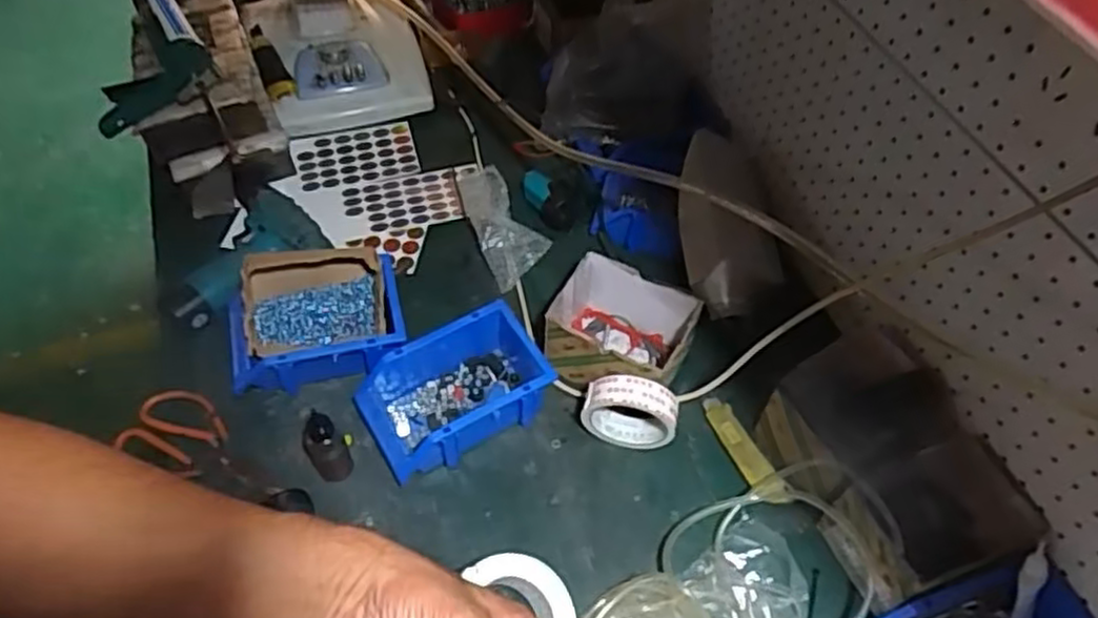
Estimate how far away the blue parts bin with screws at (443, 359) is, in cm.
78.9
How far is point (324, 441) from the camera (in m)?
0.735
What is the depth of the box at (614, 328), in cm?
82.2
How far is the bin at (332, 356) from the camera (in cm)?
79.9
